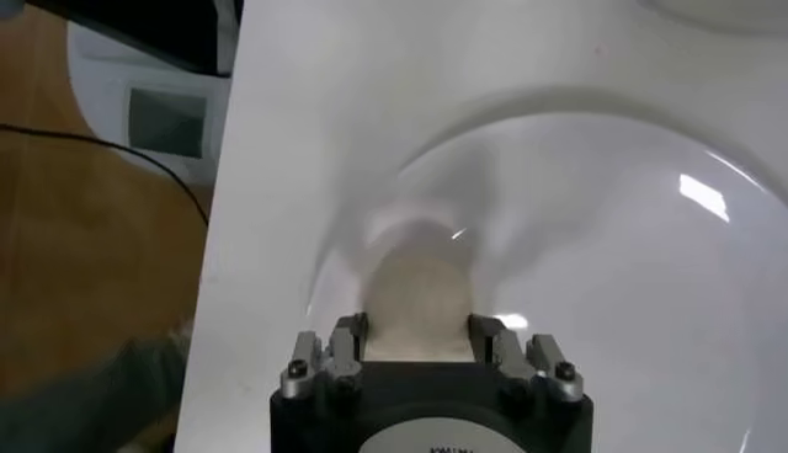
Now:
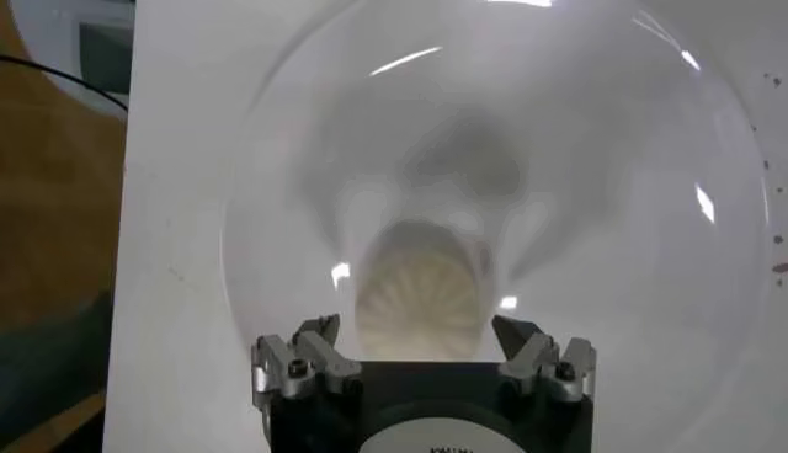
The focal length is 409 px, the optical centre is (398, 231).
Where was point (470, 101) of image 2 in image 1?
[550, 232]
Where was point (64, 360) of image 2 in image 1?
[92, 417]
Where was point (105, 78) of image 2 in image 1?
[150, 137]
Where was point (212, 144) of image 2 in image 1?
[290, 260]
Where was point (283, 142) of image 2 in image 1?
[366, 268]
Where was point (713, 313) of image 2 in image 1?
out of view
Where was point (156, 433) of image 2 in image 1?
out of view
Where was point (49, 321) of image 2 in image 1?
[79, 375]
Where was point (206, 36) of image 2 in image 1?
[289, 157]
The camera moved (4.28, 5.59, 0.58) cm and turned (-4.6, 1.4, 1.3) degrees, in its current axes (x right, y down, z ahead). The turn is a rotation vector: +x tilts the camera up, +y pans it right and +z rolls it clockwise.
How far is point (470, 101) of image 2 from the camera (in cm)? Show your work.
Same point in image 1: (550, 232)
Lens distortion: small
With the camera's turn undone = (550, 232) rotated by (4.6, -1.4, -1.3) degrees = (539, 196)
Disparity in y = 196 − 101 = 95 px
Pixels from centre = 196 − 231 = -35 px
Depth = (focal length × move down − pixels from centre × move ahead) ÷ disparity = (409 × 5.59 − (-35) × 0.58) ÷ 95 = (2286.31 − (-20.3)) ÷ 95 = 2306.61 ÷ 95 = 24.3 cm
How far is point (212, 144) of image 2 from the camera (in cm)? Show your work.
Same point in image 1: (290, 260)
Lens distortion: small
With the camera's turn undone = (290, 260) rotated by (4.6, -1.4, -1.3) degrees = (280, 230)
Disparity in y = 230 − 144 = 86 px
Pixels from centre = 230 − 231 = -1 px
Depth = (focal length × move down − pixels from centre × move ahead) ÷ disparity = (409 × 5.59 − (-1) × 0.58) ÷ 86 = (2286.31 − (-0.58)) ÷ 86 = 2286.89 ÷ 86 = 26.6 cm
